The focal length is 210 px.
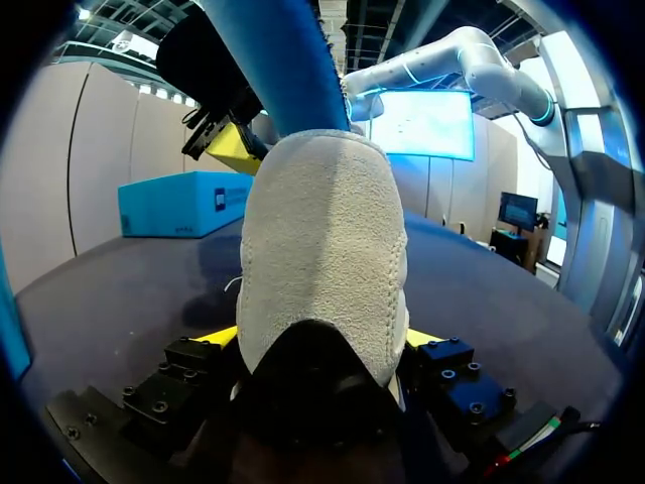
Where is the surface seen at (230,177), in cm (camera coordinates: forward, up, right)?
(51.9, 18.7, -24.4)

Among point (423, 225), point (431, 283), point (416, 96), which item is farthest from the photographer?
point (416, 96)

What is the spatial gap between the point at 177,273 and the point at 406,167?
2.27 m

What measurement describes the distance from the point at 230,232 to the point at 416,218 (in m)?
0.61

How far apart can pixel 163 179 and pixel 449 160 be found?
2370 millimetres

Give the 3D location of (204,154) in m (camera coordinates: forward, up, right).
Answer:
(2.084, 1.097, -1.378)

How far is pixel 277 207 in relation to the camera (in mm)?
87

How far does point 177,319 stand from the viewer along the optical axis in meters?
0.15

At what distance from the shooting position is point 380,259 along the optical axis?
0.08 meters

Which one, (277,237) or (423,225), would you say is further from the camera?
(423,225)

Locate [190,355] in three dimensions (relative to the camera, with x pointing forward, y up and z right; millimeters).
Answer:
(66, -43, -52)

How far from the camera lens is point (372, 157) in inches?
3.60

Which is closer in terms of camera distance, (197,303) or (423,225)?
(197,303)

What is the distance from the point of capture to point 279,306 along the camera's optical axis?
7.9 cm

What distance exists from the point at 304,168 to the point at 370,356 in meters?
0.08

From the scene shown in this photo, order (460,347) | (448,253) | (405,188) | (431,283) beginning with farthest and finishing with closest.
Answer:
(405,188) → (448,253) → (431,283) → (460,347)

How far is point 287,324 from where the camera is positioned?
0.08 meters

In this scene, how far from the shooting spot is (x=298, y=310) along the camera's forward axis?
3.04 inches

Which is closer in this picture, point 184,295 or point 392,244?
point 392,244

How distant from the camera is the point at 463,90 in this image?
1229 mm

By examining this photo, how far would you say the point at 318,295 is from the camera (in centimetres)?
7.8
